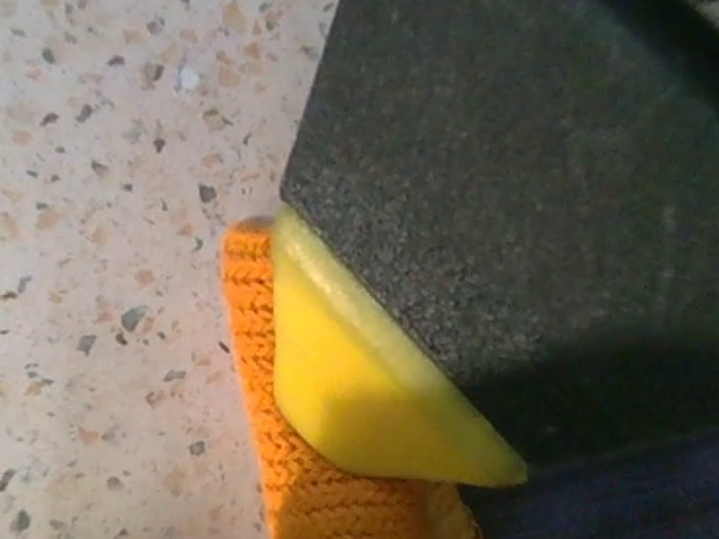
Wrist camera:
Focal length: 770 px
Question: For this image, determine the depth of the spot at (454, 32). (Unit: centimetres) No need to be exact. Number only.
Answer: 6

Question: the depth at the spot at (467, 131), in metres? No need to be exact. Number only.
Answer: 0.06

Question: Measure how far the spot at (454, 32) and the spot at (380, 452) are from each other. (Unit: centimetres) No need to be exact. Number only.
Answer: 5

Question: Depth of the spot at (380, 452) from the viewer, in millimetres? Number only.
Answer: 87

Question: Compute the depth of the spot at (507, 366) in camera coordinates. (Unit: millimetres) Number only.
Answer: 68

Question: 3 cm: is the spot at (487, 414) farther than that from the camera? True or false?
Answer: True.

